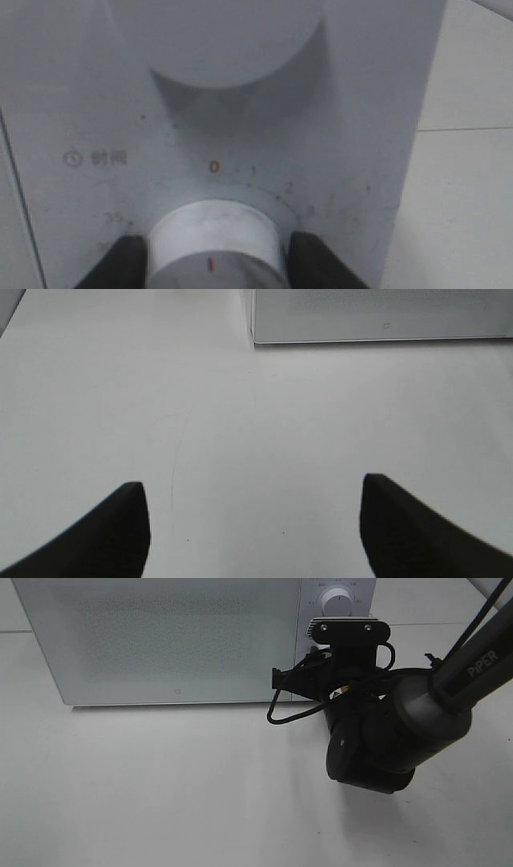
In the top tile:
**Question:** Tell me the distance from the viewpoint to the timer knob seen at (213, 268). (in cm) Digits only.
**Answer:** 10.7

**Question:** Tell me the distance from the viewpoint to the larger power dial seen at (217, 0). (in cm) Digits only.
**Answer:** 7.9

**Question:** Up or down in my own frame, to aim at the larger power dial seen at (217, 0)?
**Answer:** up

